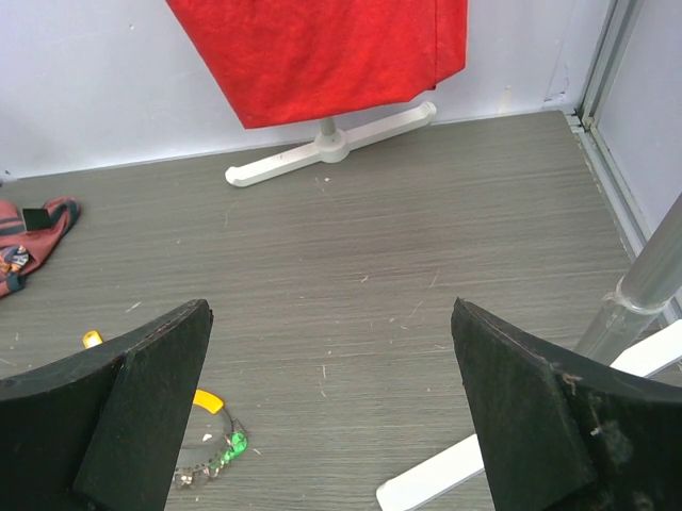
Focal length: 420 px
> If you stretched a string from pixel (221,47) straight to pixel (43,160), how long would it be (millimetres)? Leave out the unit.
592
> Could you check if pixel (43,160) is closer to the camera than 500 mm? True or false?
False
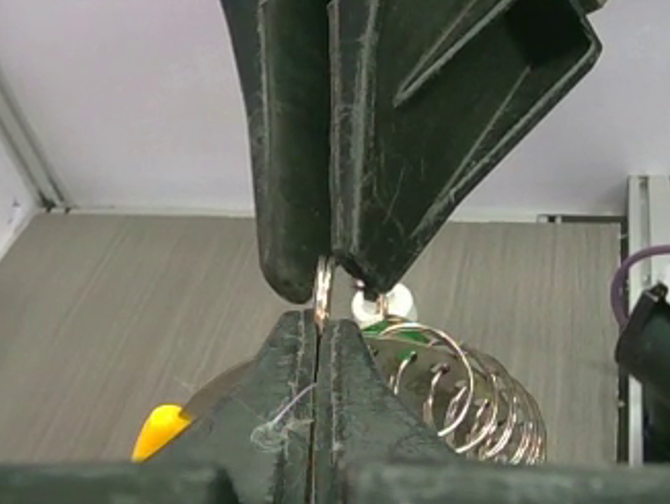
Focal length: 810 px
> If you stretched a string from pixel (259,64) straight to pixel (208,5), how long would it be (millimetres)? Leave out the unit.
677
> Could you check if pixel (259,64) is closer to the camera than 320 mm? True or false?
True
